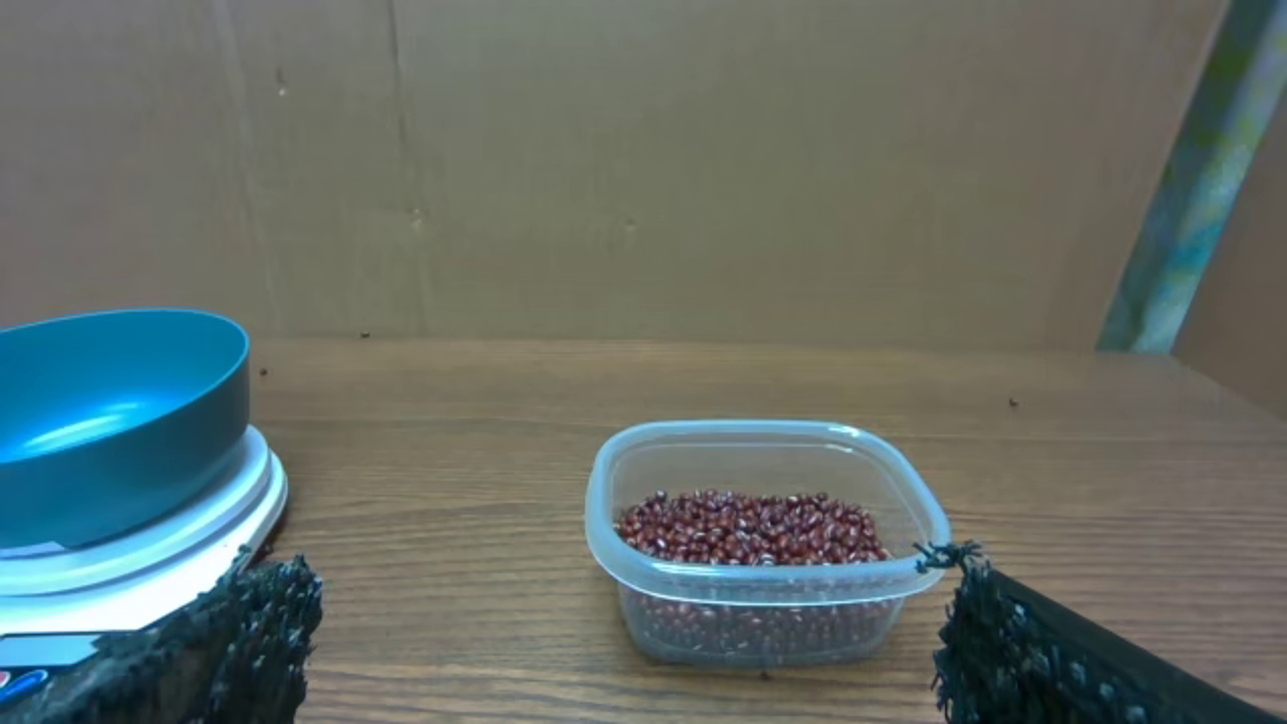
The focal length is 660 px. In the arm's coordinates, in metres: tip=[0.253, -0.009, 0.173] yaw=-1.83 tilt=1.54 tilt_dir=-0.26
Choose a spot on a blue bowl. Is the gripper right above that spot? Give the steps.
Blue bowl: pixel (123, 381)
Where the gripper would land: below the image
Gap right in the image ~ -0.311 m
Gap up in the image ~ 0.279 m
Image right, in the arm's axes = (cos(yaw), sin(yaw)) = (cos(-1.83), sin(-1.83)) = (-0.256, -0.967)
Image up, in the arm's axes = (-sin(yaw), cos(yaw)) = (0.967, -0.256)
Move = gap right * image right + gap up * image up = -0.311 * (-0.256, -0.967) + 0.279 * (0.967, -0.256) = (0.349, 0.229) m
Goal = tip + move = (0.253, -0.009) + (0.349, 0.229) = (0.602, 0.220) m
Distance to move = sqrt(0.349**2 + 0.229**2) = 0.417 m
Lined up (within 0.02 m)? 0.417 >= 0.02, so no
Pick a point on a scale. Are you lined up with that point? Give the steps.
Scale: pixel (101, 590)
Where the gripper would land: below the image
Gap right in the image ~ -0.244 m
Gap up in the image ~ 0.152 m
Image right, in the arm's axes = (cos(yaw), sin(yaw)) = (cos(-1.83), sin(-1.83)) = (-0.256, -0.967)
Image up, in the arm's axes = (-sin(yaw), cos(yaw)) = (0.967, -0.256)
Move = gap right * image right + gap up * image up = -0.244 * (-0.256, -0.967) + 0.152 * (0.967, -0.256) = (0.209, 0.197) m
Goal = tip + move = (0.253, -0.009) + (0.209, 0.197) = (0.462, 0.188) m
Distance to move = sqrt(0.209**2 + 0.197**2) = 0.287 m
Lined up (within 0.02 m)? 0.287 >= 0.02, so no
